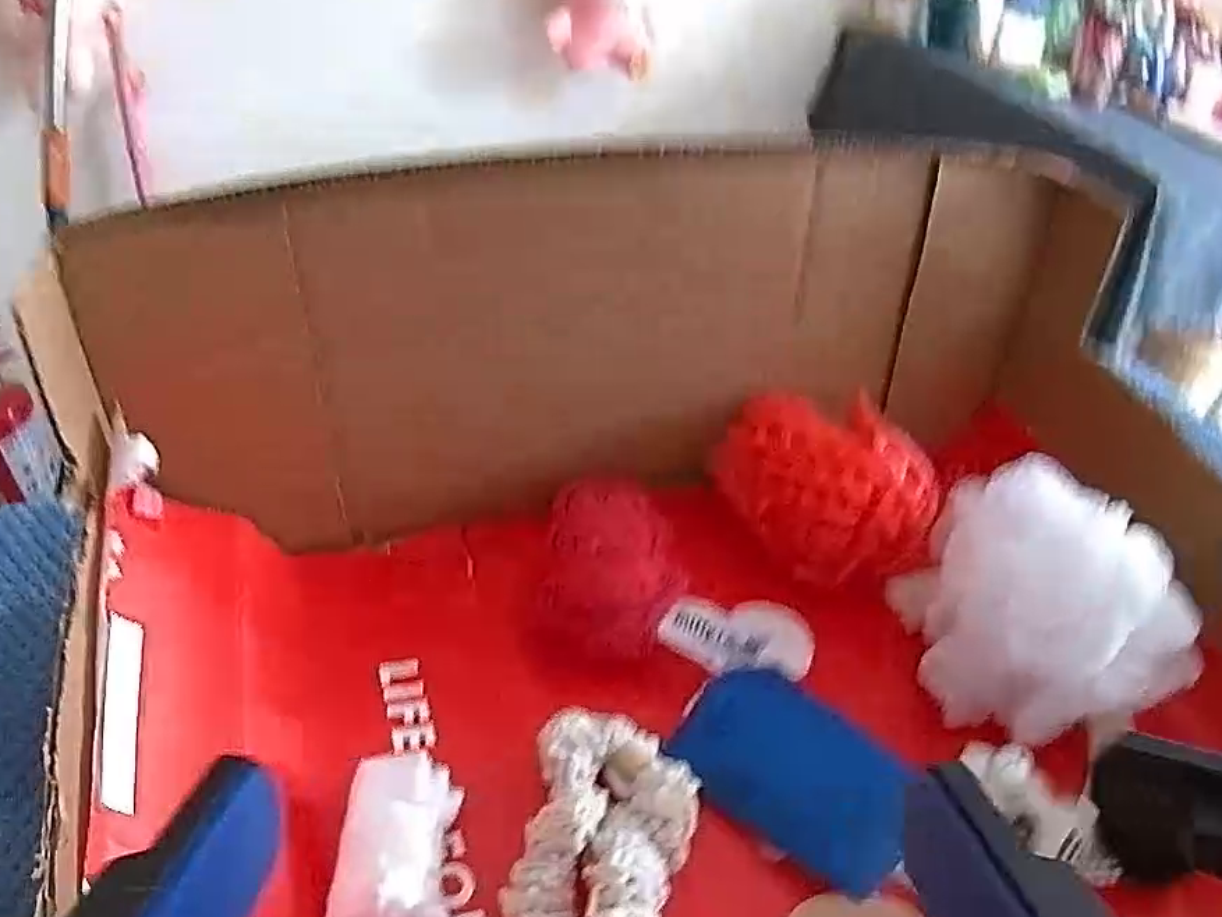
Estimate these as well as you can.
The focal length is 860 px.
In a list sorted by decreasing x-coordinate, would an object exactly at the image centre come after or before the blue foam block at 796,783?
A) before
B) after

B

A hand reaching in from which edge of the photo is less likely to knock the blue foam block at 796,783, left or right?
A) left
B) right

A

